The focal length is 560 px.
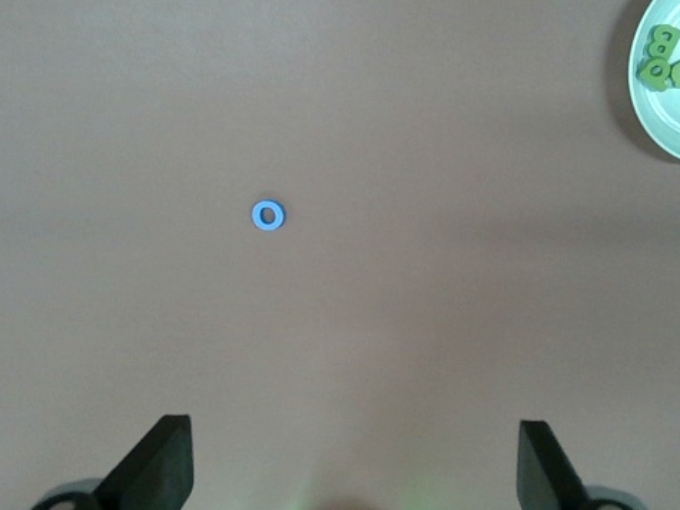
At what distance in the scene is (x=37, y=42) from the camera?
564mm

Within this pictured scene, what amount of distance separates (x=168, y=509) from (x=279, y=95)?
18.42 inches

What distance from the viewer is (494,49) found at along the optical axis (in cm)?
51.3

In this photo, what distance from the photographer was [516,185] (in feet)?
1.821

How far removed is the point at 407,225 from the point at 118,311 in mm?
345

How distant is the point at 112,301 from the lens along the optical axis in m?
0.655

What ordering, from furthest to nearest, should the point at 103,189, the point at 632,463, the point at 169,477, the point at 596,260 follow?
the point at 632,463
the point at 103,189
the point at 596,260
the point at 169,477

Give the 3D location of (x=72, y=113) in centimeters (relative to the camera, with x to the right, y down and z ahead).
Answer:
(-27.2, -14.4, 58.5)

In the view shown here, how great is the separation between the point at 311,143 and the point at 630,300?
1.257ft

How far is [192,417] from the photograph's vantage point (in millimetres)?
698

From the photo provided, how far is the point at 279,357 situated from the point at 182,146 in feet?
0.846

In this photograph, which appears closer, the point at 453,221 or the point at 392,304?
the point at 453,221

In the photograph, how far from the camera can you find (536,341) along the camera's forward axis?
0.612 metres

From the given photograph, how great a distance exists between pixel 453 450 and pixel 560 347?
184mm

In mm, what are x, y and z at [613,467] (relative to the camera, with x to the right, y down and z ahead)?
(334, 261, 656)

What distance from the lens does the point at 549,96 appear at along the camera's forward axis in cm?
52.1

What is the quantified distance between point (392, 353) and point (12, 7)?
1.711 feet

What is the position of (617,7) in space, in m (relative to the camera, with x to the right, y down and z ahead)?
(0.259, -0.231, 0.486)

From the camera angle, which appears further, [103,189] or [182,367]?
[182,367]

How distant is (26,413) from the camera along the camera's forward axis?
2.372 feet

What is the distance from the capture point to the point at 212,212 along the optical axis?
60.4cm

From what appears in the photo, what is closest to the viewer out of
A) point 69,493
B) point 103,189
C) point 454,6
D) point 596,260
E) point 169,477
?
point 69,493

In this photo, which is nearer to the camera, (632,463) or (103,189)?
(103,189)
